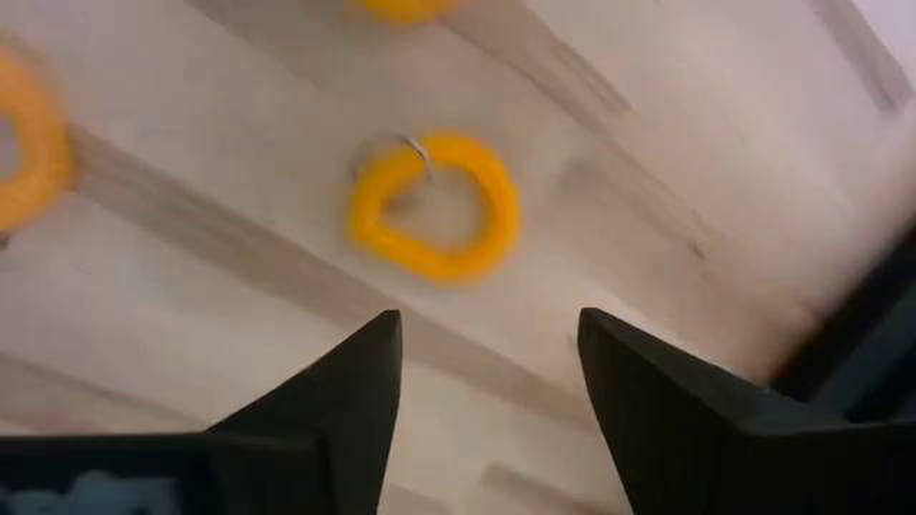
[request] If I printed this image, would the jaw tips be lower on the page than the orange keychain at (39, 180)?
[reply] yes
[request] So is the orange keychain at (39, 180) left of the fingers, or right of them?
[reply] left
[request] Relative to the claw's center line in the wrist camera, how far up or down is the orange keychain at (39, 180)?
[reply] up 3.0 cm
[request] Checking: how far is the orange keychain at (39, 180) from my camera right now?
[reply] 12.9 cm
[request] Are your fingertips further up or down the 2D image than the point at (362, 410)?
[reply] up
